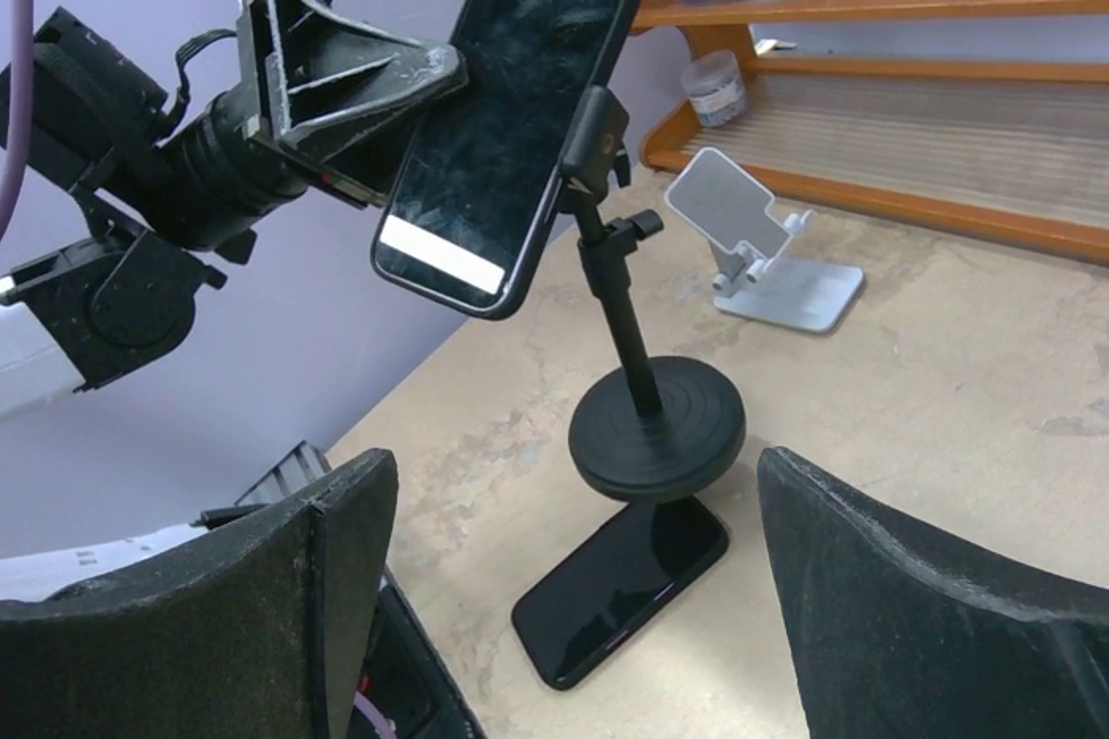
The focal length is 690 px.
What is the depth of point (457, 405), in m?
0.67
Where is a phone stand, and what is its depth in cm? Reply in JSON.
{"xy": [657, 420], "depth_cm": 42.0}
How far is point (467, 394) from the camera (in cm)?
67.8
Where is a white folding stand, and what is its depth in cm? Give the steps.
Position in the image: (787, 291)
Opposite edges: (666, 195), (844, 312)
Apparent size = sqrt((844 - 666)^2 + (312 - 195)^2) = 213 px
Real size ≈ 15.9 cm
Depth = focal length * real size / apparent size = 690 * 15.9 / 213 = 51.5 cm
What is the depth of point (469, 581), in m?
0.53
